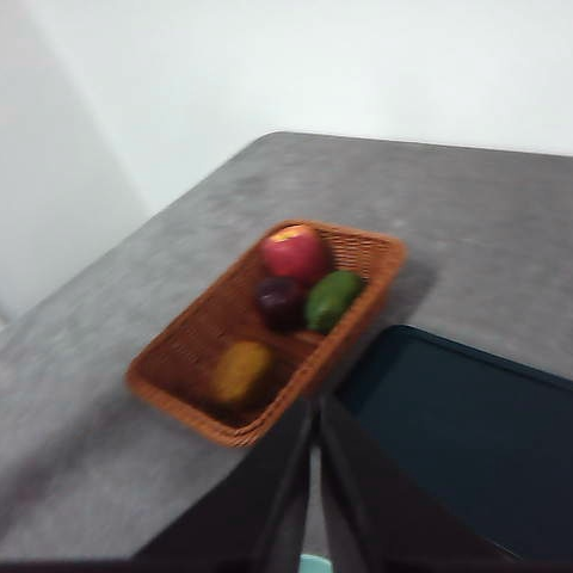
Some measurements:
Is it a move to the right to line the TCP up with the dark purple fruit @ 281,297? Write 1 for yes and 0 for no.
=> 0
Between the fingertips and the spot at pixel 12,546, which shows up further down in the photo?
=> the spot at pixel 12,546
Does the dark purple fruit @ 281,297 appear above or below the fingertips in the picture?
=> above
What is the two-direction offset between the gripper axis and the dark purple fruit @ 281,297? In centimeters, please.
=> left: 3.3cm, then down: 14.6cm
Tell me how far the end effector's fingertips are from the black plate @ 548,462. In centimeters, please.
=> about 36.9cm
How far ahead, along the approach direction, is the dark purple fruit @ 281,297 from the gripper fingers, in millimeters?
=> about 419mm
